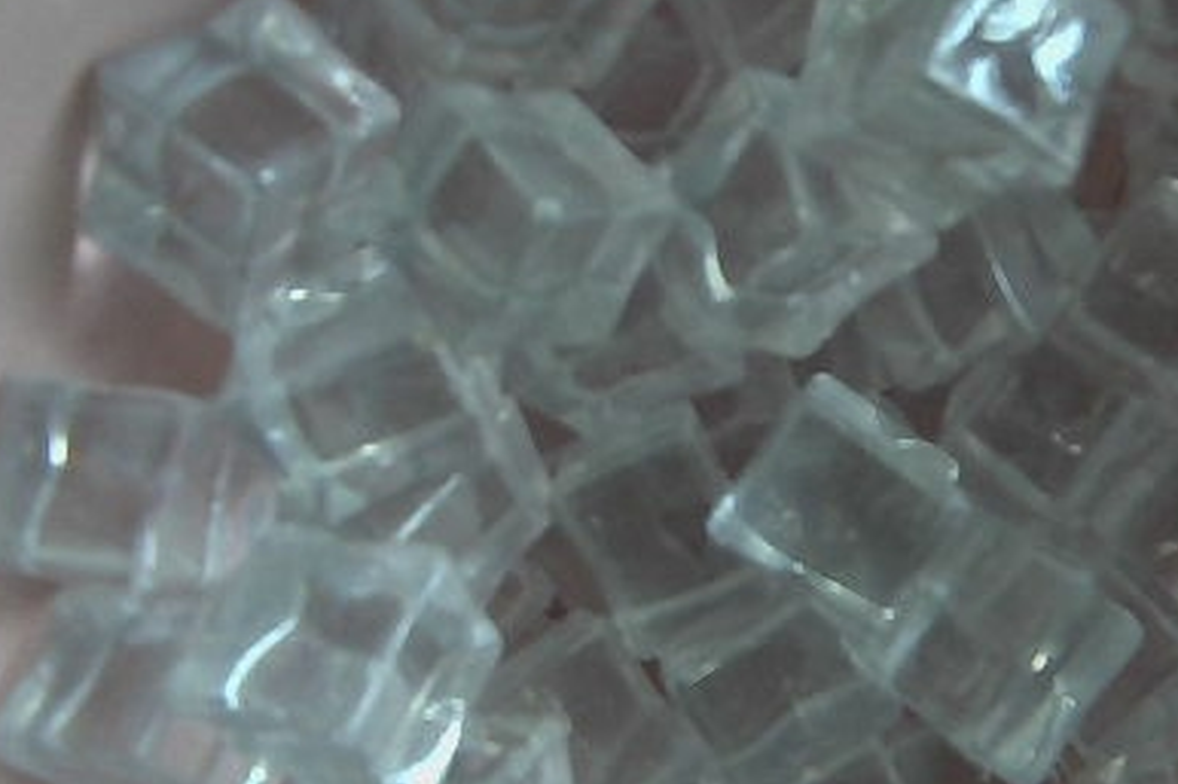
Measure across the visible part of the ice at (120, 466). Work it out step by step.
Physical size ≈ 2.0 cm
Endpoints: (110, 579), (127, 388)
Size in pixels = √((127 − 110)² + (579 − 388)²) = 192 px
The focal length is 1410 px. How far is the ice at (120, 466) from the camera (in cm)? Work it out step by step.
Distance = focal length × physical size ÷ size in pixels = 1410 × 2.0 ÷ 192 = 14.7 cm
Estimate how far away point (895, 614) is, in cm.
16.9
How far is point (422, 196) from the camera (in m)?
0.147
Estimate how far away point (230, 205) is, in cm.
13.9
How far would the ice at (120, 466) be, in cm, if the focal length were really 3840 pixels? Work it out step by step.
Distance = focal length × physical size ÷ size in pixels = 3840 × 2.0 ÷ 192 = 40.0 cm
